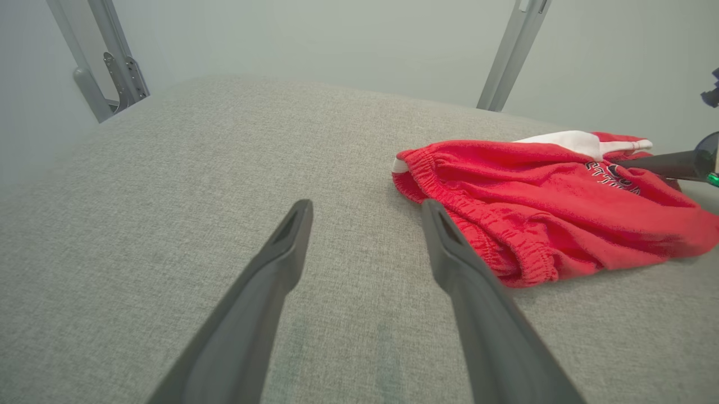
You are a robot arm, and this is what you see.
As the crow flies, the surface at (x=127, y=324) to the surface at (x=427, y=91) is 69.3 cm.
From the viewpoint of this photo, the surface at (x=86, y=17) is 61.1 cm away.
Taking depth into account, the surface at (x=355, y=111) and the surface at (x=86, y=17) are 79.7 cm apart.
Ranking the surface at (x=614, y=228) and the surface at (x=427, y=91) by depth, the farther comes out as the surface at (x=427, y=91).
The surface at (x=245, y=187) has a depth from the camera of 21.3 cm.
